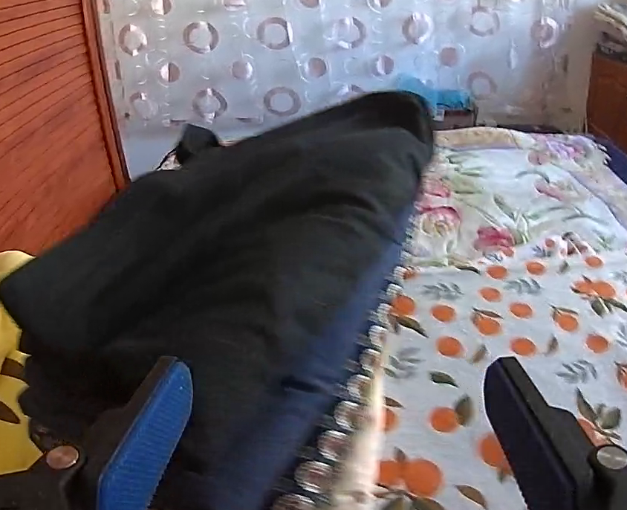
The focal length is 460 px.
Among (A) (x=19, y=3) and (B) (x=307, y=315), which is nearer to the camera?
(B) (x=307, y=315)

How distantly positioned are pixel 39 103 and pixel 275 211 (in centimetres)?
77.4

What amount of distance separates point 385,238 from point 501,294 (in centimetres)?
19.5

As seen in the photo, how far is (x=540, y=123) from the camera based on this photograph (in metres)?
2.02

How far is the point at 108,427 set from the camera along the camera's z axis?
0.08 metres

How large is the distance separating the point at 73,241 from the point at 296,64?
186.6 centimetres

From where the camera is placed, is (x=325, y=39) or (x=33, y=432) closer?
(x=33, y=432)

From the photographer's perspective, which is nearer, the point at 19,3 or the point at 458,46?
the point at 19,3

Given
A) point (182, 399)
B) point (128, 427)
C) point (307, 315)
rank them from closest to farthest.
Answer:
point (128, 427), point (182, 399), point (307, 315)

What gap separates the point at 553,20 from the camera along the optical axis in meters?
1.73

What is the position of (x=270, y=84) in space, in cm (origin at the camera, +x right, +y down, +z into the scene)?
(-19.4, -75.1, 192.5)

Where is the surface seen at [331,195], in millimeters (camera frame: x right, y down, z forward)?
(9, -30, 229)

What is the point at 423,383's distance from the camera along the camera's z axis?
309mm

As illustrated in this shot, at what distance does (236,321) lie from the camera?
17.5 centimetres

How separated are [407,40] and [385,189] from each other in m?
1.88

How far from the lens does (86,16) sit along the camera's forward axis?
0.88m

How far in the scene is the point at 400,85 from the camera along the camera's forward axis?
6.384 feet

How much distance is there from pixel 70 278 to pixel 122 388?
6.0 centimetres

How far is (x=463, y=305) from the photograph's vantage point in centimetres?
37.1

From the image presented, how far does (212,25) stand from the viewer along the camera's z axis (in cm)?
176.4

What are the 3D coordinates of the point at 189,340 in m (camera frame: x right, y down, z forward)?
(-0.048, 0.032, 0.168)

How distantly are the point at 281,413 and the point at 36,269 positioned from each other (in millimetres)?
128

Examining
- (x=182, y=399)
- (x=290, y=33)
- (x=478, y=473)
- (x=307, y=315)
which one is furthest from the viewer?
(x=290, y=33)
